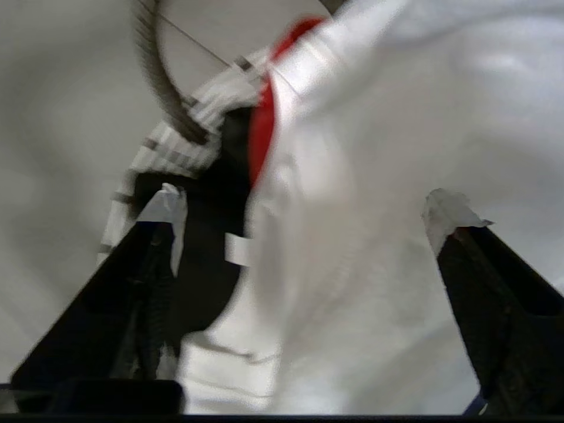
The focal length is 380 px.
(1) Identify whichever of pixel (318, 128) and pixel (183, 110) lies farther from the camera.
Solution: pixel (183, 110)
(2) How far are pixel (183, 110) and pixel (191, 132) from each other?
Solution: 1.6 centimetres
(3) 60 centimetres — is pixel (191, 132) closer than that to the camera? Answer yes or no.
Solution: yes
